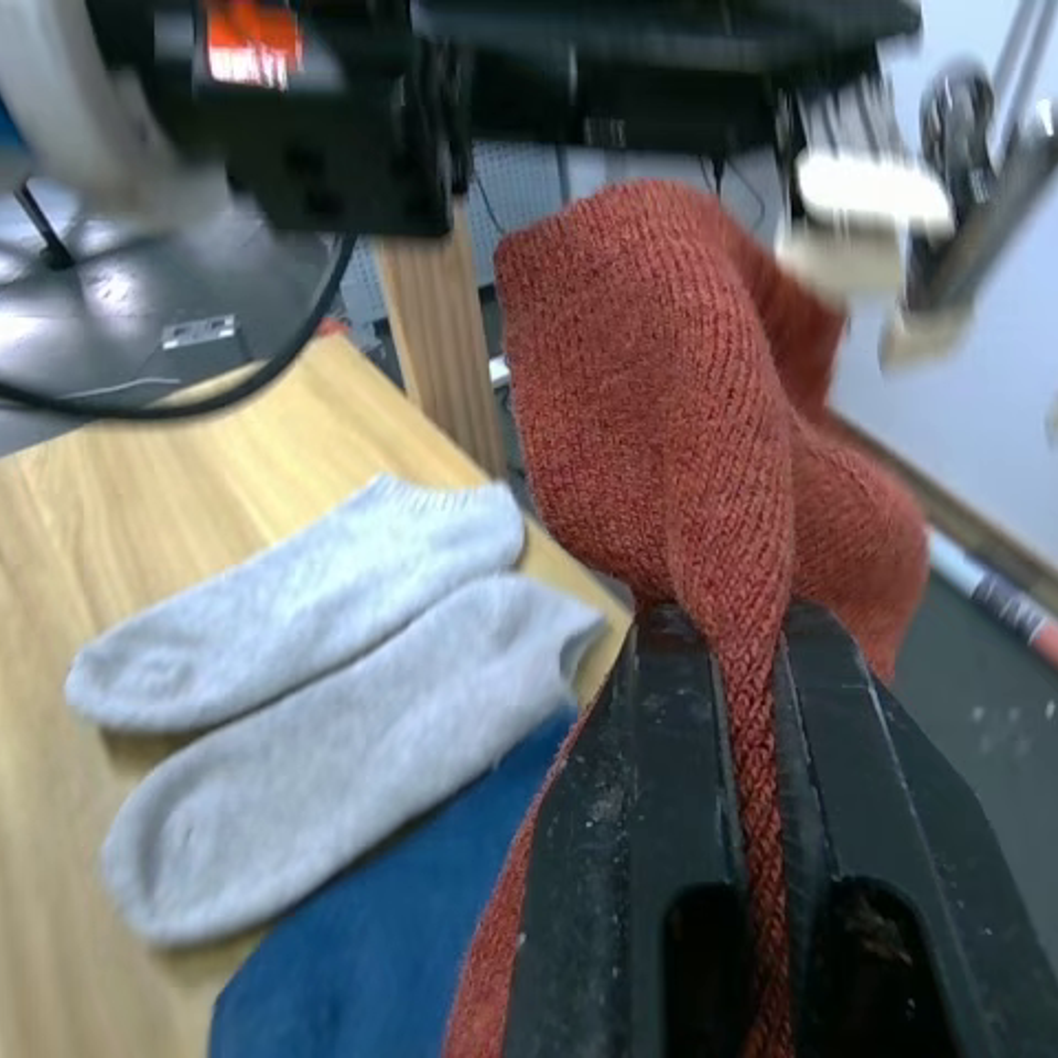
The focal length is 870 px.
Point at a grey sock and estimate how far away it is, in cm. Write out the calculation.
Location: (303, 607)
Opposite edges: (97, 719), (506, 488)
Apparent size = √((506 − 97)² + (719 − 488)²) = 470 px
Actual size ≈ 19.5 cm
Distance from the camera = focal length × actual size / apparent size = 870 × 19.5 / 470 = 36.1 cm
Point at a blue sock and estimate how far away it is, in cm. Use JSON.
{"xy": [351, 979], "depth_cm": 26.6}
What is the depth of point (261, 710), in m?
0.34
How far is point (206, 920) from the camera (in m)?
0.27
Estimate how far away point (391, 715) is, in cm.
33.3
